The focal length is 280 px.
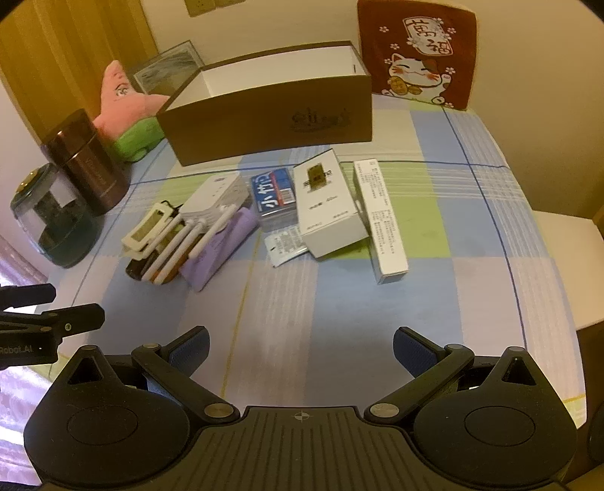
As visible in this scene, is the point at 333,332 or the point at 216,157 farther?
the point at 216,157

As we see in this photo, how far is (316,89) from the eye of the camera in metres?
0.342

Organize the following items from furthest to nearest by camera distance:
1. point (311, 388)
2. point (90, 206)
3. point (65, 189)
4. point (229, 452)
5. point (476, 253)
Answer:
1. point (90, 206)
2. point (65, 189)
3. point (476, 253)
4. point (311, 388)
5. point (229, 452)

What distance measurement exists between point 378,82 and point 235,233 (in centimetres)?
44.2

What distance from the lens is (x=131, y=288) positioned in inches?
12.78

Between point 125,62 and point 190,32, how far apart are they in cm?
21.1

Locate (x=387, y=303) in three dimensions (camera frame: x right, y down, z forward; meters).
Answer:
(0.084, 0.041, 0.265)

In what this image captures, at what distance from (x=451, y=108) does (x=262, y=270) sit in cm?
49.3

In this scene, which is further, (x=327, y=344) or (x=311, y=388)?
(x=327, y=344)

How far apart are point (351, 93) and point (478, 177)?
0.721ft

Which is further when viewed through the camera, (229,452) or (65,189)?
(65,189)

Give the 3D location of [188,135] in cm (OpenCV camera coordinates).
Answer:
(-18.6, -20.6, 40.5)

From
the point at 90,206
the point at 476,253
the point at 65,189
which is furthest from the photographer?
the point at 90,206

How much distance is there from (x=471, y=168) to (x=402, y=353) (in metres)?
0.365

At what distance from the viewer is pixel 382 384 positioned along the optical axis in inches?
8.76

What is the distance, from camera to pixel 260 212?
32.1 centimetres

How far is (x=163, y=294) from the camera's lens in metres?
0.312

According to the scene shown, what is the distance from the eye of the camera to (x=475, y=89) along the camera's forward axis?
609 millimetres

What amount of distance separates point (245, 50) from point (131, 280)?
2.241 ft

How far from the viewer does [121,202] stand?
0.448 meters

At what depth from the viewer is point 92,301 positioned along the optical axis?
1.058 ft

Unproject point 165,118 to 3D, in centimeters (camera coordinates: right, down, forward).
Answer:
(-21.7, -22.7, 37.3)

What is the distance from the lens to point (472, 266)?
0.270 m
